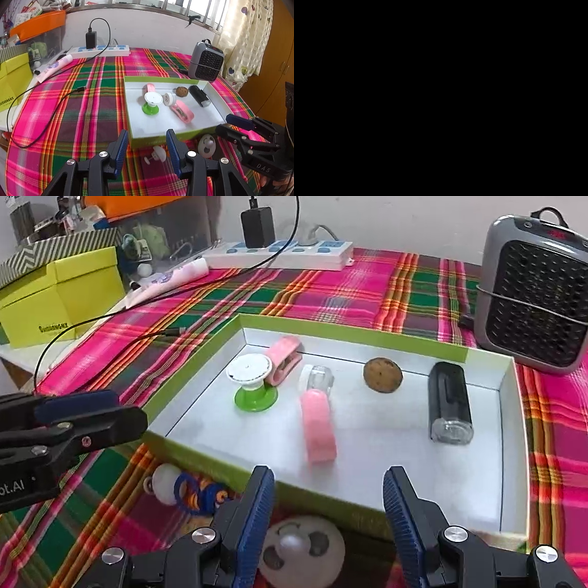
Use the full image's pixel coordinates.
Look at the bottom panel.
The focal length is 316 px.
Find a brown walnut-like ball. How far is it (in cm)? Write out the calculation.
Location: (383, 374)
Endpoints: (364, 366), (401, 384)
Span in pixels = √((401 - 364)² + (384 - 366)²) = 41 px
True span ≈ 3.1 cm
Distance from the camera = focal length × true span / span in pixels = 316 × 3.1 / 41 = 23.9 cm
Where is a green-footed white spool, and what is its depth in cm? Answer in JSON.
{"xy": [252, 385], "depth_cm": 22.1}
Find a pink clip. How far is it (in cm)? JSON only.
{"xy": [285, 357], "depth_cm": 24.4}
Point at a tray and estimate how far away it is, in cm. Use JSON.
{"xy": [513, 441], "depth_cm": 17.3}
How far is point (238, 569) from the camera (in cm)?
6.9
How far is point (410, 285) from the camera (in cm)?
39.0
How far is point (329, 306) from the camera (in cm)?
34.6
